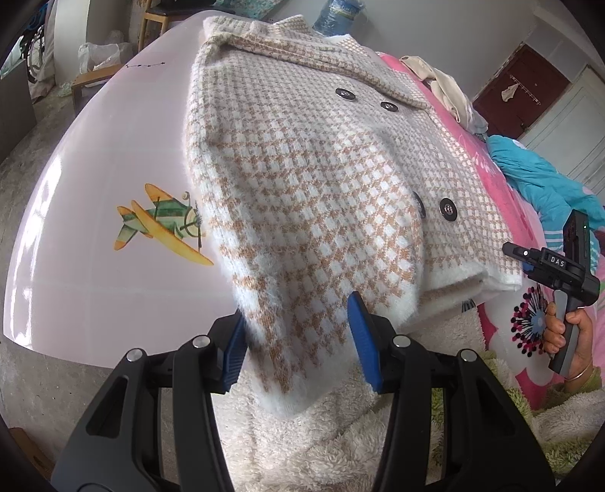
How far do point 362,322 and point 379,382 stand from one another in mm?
34

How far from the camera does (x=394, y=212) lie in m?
0.167

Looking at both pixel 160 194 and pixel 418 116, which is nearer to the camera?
pixel 160 194

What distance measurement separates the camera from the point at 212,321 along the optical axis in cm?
11.3

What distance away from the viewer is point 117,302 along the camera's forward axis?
0.093m

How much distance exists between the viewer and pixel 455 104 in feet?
1.704

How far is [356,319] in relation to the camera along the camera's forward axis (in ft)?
0.345

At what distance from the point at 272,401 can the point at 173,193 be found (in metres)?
0.134

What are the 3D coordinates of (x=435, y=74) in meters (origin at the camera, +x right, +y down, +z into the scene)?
(0.452, -0.578, 0.538)

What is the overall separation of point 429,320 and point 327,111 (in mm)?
230

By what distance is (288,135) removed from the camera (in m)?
0.171

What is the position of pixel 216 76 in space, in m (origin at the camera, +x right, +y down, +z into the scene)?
(-0.084, -0.165, 0.174)

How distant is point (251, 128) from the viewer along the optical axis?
0.161 metres

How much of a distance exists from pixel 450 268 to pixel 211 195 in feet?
0.651

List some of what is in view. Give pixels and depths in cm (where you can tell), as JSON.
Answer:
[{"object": "pale pink sheet", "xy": [92, 226]}, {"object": "fuzzy checked coat", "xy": [301, 169], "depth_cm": 16.5}, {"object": "little yellow airplane", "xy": [161, 223], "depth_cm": 12.2}, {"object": "cream fleece blanket", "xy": [301, 447]}]

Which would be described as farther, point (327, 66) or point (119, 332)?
point (327, 66)

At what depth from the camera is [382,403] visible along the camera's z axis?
135 millimetres

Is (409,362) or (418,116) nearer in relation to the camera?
(409,362)
